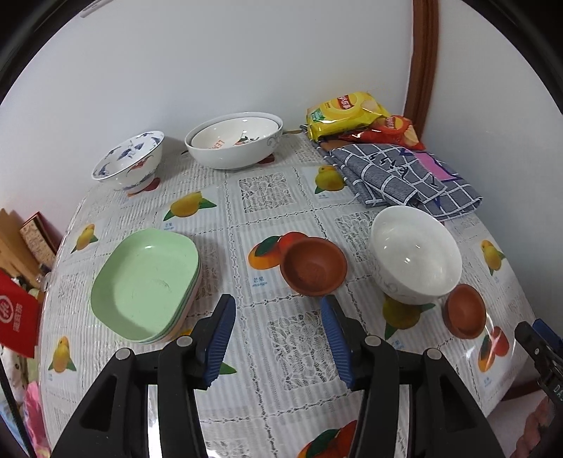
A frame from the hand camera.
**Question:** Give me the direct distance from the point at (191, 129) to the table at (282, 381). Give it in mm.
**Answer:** About 529 mm

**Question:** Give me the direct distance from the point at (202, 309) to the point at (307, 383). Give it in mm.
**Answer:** About 139 mm

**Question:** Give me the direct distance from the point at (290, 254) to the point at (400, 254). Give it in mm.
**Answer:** About 148 mm

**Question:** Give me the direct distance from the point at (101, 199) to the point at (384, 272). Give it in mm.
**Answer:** About 566 mm

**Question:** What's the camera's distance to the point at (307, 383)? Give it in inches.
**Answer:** About 7.0 in

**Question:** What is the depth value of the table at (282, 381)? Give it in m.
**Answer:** About 0.180 m

